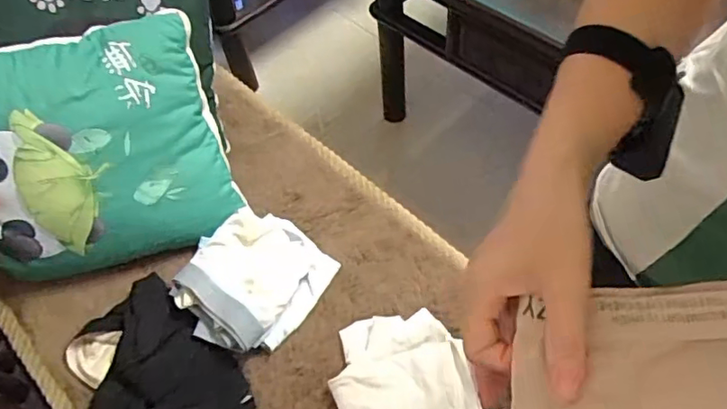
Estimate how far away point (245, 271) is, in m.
0.73
